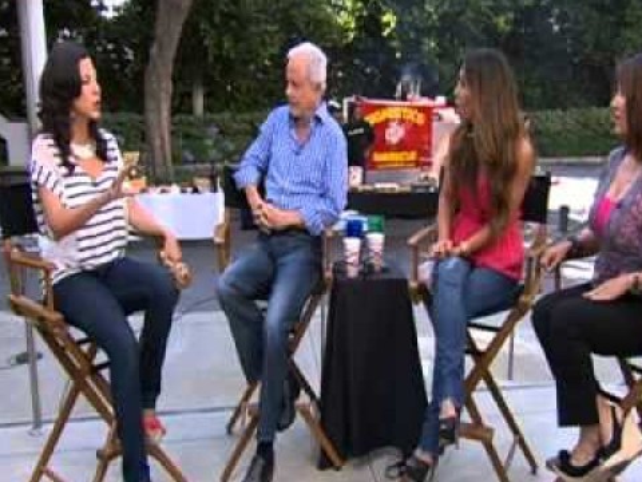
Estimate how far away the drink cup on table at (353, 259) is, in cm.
276.8
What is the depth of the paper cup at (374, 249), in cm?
281.4
